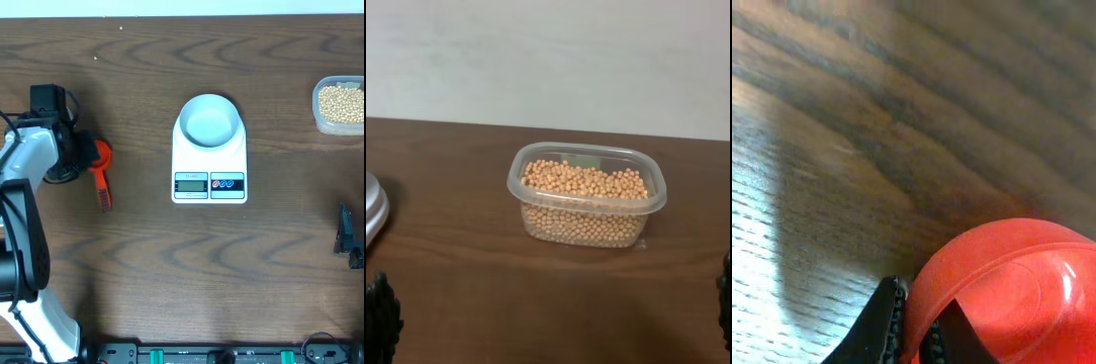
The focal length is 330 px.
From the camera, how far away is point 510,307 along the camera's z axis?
0.934 feet

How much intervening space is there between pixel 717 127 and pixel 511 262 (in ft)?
1.544

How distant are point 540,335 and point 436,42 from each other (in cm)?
49.0

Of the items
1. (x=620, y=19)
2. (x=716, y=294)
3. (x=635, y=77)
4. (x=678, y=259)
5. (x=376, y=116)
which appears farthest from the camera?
(x=376, y=116)

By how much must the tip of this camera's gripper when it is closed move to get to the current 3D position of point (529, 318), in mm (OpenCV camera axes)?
(-15, 81, 181)

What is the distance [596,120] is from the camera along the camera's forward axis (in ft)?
1.972

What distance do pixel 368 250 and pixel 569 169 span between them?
23.0cm

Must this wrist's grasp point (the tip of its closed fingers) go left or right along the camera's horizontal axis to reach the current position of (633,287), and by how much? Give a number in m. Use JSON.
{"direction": "right", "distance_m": 0.081}

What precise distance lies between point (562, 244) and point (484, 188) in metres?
0.143

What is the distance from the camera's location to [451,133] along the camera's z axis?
0.578 meters

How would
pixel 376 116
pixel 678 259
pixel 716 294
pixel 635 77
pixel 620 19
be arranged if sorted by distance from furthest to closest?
1. pixel 376 116
2. pixel 635 77
3. pixel 620 19
4. pixel 678 259
5. pixel 716 294

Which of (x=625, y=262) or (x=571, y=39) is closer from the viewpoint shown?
(x=625, y=262)

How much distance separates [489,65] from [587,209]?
1.213 feet

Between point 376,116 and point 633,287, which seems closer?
point 633,287

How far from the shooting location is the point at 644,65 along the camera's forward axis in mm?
545

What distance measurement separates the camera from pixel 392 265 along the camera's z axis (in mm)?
318

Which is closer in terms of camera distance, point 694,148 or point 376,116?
point 694,148

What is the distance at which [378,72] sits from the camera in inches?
22.75

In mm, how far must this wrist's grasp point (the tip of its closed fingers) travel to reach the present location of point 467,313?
209

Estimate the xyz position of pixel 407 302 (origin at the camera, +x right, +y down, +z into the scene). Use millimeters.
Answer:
(-122, 105, 283)

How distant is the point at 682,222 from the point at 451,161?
0.334m

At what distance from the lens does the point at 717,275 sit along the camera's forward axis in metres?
0.327

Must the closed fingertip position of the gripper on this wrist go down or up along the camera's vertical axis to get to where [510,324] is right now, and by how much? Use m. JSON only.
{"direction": "down", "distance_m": 0.083}

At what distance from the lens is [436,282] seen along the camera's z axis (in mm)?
303

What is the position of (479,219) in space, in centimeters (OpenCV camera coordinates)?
(-7.9, 4.4, 38.3)

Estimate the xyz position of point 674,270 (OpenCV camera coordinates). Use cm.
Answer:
(12.8, 8.9, 32.9)

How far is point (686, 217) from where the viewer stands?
404mm
